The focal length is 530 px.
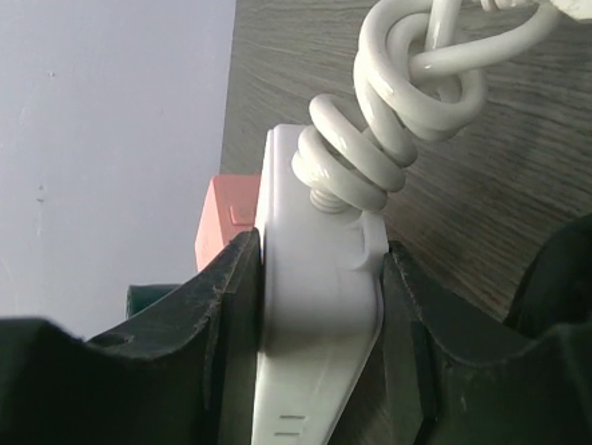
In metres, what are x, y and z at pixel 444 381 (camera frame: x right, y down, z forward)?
(0.019, 0.020, 0.066)

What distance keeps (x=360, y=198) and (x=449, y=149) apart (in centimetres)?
7.1

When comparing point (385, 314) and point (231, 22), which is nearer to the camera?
point (385, 314)

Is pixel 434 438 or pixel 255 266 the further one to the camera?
pixel 255 266

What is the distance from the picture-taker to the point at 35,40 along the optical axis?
499 mm

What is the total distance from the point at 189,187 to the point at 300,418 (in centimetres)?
46.5

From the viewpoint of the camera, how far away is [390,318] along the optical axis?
0.118 metres

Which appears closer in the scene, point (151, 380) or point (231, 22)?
point (151, 380)

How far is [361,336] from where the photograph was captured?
12.7cm

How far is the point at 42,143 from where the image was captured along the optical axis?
53.7 centimetres

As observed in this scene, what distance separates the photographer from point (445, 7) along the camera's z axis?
10.8 cm

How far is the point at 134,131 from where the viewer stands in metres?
0.559

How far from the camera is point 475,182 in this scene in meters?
0.168

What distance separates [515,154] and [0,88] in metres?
0.507

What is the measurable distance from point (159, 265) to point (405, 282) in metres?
0.553

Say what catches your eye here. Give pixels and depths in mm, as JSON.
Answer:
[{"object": "pink plug", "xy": [230, 215], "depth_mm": 263}, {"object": "strip", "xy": [306, 333], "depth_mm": 125}]

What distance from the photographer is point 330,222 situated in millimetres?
135

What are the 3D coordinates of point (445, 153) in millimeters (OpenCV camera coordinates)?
(54, -25, 183)
